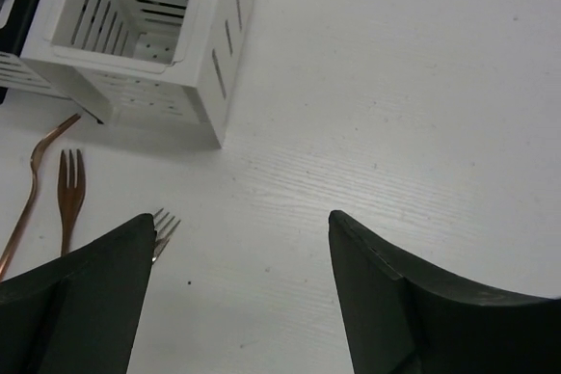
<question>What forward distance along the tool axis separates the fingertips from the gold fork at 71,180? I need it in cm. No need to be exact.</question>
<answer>That'd be 13 cm.</answer>
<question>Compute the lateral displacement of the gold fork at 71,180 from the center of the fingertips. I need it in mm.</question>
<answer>Just about 154 mm to the left.</answer>
